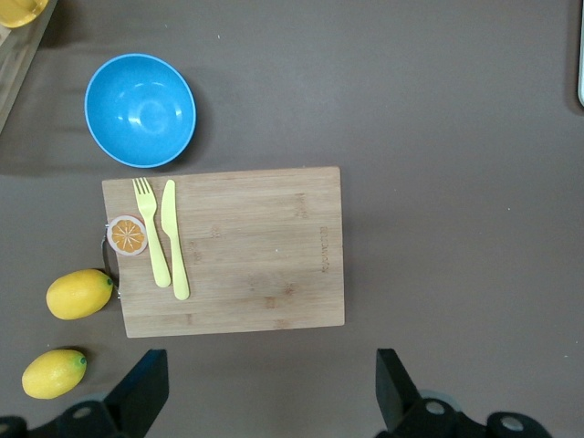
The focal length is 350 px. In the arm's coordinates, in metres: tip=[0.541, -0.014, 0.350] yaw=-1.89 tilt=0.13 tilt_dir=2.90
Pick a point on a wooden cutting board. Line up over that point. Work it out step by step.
Wooden cutting board: at (260, 232)
Spot straight below the gripper: (284, 213)
Offset right in the picture ≈ -0.035 m
Offset up in the picture ≈ -0.025 m
Picture right, in the arm's axes = (cos(yaw), sin(yaw)) = (cos(-1.89), sin(-1.89)) = (-0.314, -0.949)
Picture up, in the arm's axes = (-sin(yaw), cos(yaw)) = (0.949, -0.314)
Move = offset right × picture right + offset up × picture up = -0.035 × (-0.314, -0.949) + (-0.025) × (0.949, -0.314) = (-0.013, 0.041) m
New position = tip + move = (0.541, -0.014) + (-0.013, 0.041) = (0.528, 0.027) m
Distance to move = √((-0.013)² + 0.041²) = 0.043 m
Lined up to begin with (within 0.02 m)? 0.043 ≥ 0.02, so no
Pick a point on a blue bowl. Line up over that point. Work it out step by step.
Blue bowl: at (140, 109)
Spot straight below the gripper: (284, 213)
Offset right in the picture ≈ -0.186 m
Offset up in the picture ≈ 0.144 m
Picture right, in the arm's axes = (cos(yaw), sin(yaw)) = (cos(-1.89), sin(-1.89)) = (-0.314, -0.949)
Picture up, in the arm's axes = (-sin(yaw), cos(yaw)) = (0.949, -0.314)
Move = offset right × picture right + offset up × picture up = -0.186 × (-0.314, -0.949) + 0.144 × (0.949, -0.314) = (0.195, 0.131) m
New position = tip + move = (0.541, -0.014) + (0.195, 0.131) = (0.736, 0.117) m
Distance to move = √(0.195² + 0.131²) = 0.235 m
Lined up to begin with (within 0.02 m)? 0.235 ≥ 0.02, so no
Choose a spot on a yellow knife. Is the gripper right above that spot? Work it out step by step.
Yellow knife: at (169, 196)
Spot straight below the gripper: (284, 213)
Offset right in the picture ≈ -0.159 m
Offset up in the picture ≈ 0.029 m
Picture right, in the arm's axes = (cos(yaw), sin(yaw)) = (cos(-1.89), sin(-1.89)) = (-0.314, -0.949)
Picture up, in the arm's axes = (-sin(yaw), cos(yaw)) = (0.949, -0.314)
Move = offset right × picture right + offset up × picture up = -0.159 × (-0.314, -0.949) + 0.029 × (0.949, -0.314) = (0.077, 0.142) m
New position = tip + move = (0.541, -0.014) + (0.077, 0.142) = (0.618, 0.128) m
Distance to move = √(0.077² + 0.142²) = 0.162 m
Lined up (within 0.02 m)? 0.162 ≥ 0.02, so no
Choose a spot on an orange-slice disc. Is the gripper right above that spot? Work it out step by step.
Orange-slice disc: at (126, 232)
Spot straight below the gripper: (284, 213)
Offset right in the picture ≈ -0.222 m
Offset up in the picture ≈ -0.020 m
Picture right, in the arm's axes = (cos(yaw), sin(yaw)) = (cos(-1.89), sin(-1.89)) = (-0.314, -0.949)
Picture up, in the arm's axes = (-sin(yaw), cos(yaw)) = (0.949, -0.314)
Move = offset right × picture right + offset up × picture up = -0.222 × (-0.314, -0.949) + (-0.020) × (0.949, -0.314) = (0.051, 0.217) m
New position = tip + move = (0.541, -0.014) + (0.051, 0.217) = (0.592, 0.203) m
Distance to move = √(0.051² + 0.217²) = 0.223 m
Lined up (within 0.02 m)? 0.223 ≥ 0.02, so no
